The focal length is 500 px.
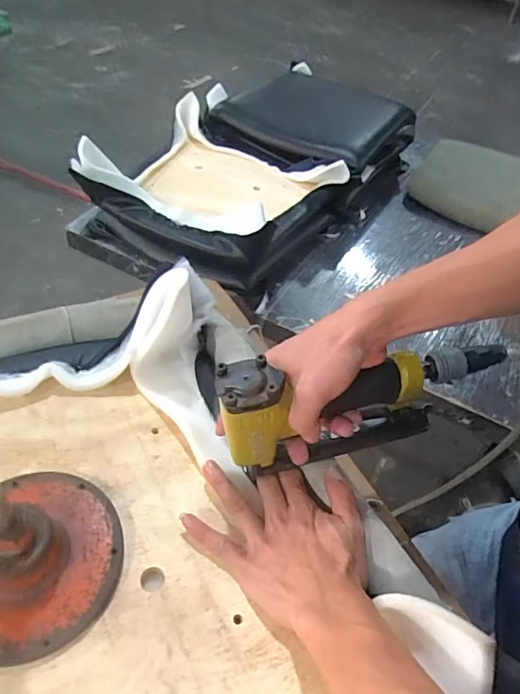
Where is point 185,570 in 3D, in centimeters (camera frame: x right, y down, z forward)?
(-6.2, 18.4, 41.0)

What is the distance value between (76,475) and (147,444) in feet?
0.23

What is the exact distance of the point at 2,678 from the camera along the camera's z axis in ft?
1.14

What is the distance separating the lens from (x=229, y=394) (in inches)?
14.30

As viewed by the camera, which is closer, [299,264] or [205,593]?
[205,593]

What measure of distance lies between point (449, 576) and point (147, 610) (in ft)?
1.40

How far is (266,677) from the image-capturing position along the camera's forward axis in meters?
0.37

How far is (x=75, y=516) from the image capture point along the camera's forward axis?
42.1 centimetres

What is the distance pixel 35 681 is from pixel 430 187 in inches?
59.92

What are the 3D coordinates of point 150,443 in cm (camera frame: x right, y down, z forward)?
(-10.8, 9.5, 49.1)

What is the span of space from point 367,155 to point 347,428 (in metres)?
1.10

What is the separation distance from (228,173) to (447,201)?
0.69 meters

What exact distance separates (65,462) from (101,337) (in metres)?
0.16

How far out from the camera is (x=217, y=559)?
41.8 cm

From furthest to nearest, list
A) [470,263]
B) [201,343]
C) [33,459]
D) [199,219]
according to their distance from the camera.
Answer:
[199,219]
[201,343]
[33,459]
[470,263]

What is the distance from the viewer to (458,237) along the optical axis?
4.551 ft

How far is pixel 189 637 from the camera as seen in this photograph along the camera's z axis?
379 mm

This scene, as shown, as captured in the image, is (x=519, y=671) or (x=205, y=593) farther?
(x=205, y=593)

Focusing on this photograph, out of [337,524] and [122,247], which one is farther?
[122,247]

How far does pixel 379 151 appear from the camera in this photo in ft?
4.47

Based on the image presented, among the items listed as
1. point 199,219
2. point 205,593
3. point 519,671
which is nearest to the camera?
point 519,671

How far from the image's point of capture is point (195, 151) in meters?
1.32

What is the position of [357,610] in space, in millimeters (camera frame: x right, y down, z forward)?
(66, 178, 337)
